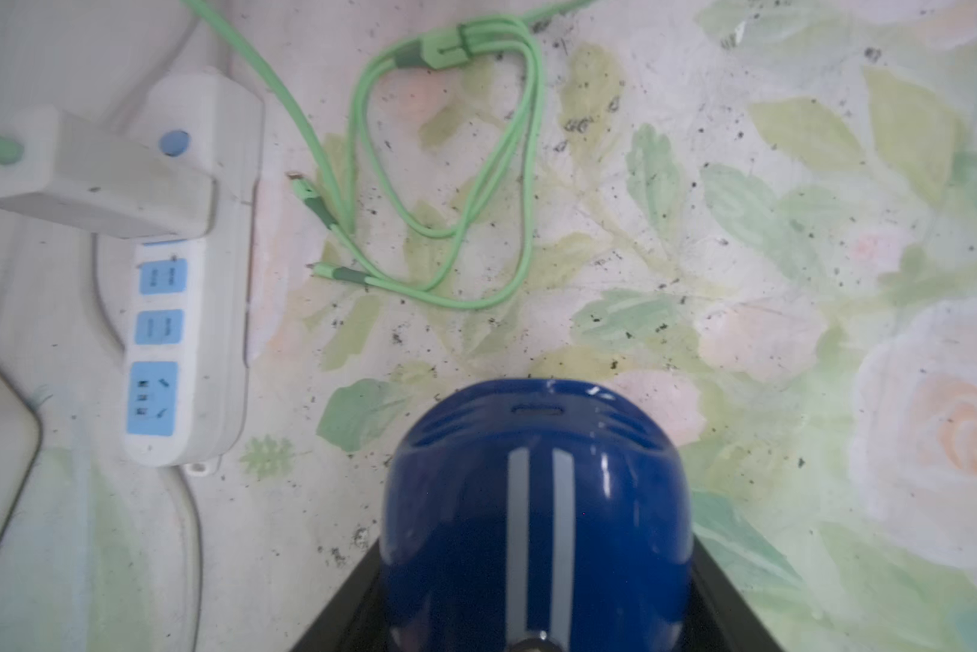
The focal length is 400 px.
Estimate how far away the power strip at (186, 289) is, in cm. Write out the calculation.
Physical span ≈ 18.7 cm
Opposite edges: (176, 464), (199, 73)
Span in pixels = √((199 - 176)² + (464 - 73)²) = 392 px
Distance = focal length × physical span / span in pixels = 400 × 18.7 / 392 = 19.1 cm
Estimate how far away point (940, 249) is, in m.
0.142
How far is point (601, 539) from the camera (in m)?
0.064
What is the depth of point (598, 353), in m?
0.170
